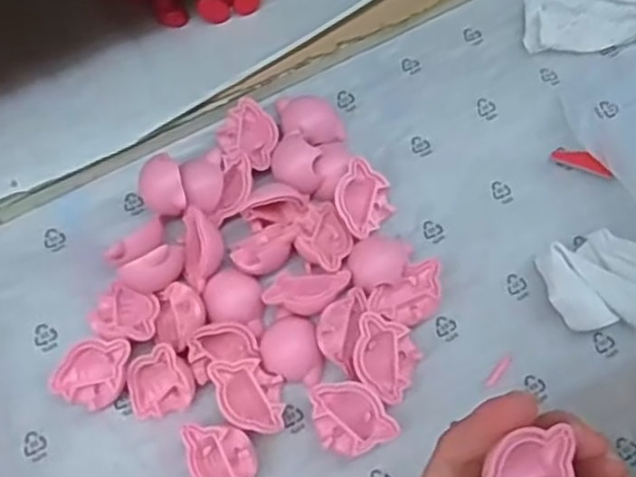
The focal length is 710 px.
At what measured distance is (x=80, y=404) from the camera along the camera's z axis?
31.0cm

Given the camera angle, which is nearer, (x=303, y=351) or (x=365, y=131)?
(x=303, y=351)

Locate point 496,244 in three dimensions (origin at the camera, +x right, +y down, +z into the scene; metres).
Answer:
(0.083, 0.003, 0.325)

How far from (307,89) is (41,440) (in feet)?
0.662

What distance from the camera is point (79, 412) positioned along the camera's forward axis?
312 millimetres

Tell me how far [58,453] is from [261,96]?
0.606 feet

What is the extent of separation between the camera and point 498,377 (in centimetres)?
30.7

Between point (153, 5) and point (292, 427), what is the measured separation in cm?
22.0

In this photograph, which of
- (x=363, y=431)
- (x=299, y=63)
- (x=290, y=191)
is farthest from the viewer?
(x=299, y=63)

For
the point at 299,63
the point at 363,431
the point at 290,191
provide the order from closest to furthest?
the point at 363,431
the point at 290,191
the point at 299,63

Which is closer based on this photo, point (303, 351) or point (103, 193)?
point (303, 351)

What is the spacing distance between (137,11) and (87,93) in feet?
0.168

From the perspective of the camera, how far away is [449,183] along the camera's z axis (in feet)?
1.110

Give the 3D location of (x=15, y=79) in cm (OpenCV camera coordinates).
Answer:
(-14.7, -7.8, 36.1)

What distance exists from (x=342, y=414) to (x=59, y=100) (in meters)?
0.203

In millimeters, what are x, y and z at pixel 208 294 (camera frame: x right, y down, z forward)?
(-48, 25, 321)

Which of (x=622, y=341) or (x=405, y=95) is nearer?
(x=622, y=341)

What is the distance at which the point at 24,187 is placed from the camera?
338 mm

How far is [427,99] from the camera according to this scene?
35.4cm

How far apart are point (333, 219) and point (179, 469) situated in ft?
0.411

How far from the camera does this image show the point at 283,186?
0.327m

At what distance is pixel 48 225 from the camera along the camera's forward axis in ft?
1.134

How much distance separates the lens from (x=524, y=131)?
0.345 metres
